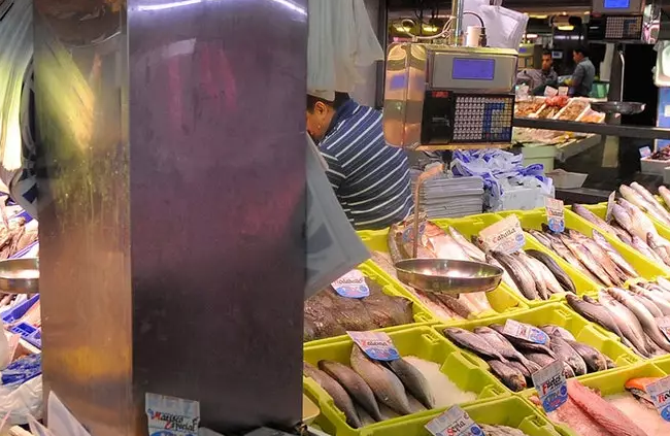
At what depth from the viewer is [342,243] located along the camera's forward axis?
3.25 metres

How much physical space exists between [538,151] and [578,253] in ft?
15.9

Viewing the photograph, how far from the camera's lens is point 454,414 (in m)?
3.64

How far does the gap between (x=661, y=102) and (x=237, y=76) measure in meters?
16.1

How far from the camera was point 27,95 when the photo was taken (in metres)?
3.08

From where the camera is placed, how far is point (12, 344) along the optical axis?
4.09 metres

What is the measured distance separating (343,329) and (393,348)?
27 centimetres

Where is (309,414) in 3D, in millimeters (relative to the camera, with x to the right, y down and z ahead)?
(-92, 690, 3601)

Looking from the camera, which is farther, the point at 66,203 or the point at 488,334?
the point at 488,334

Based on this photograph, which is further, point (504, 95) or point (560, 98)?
point (560, 98)

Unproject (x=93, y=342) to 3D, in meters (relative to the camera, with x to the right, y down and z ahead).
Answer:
(-0.73, 0.38, 3.04)

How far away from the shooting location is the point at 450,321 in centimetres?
462

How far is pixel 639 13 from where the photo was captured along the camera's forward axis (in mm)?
10465

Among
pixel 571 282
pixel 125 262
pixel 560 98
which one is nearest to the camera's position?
pixel 125 262

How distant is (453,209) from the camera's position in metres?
6.01

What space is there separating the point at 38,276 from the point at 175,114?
967mm

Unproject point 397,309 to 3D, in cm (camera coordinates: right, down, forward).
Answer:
(27, 41, 463)

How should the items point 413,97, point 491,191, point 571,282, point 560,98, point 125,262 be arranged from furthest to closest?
point 560,98, point 491,191, point 571,282, point 413,97, point 125,262

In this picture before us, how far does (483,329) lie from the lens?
4606mm

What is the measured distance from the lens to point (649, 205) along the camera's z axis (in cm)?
631

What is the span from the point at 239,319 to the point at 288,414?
1.37 ft

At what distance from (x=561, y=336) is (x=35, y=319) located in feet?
7.64

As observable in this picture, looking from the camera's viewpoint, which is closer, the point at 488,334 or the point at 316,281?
the point at 316,281
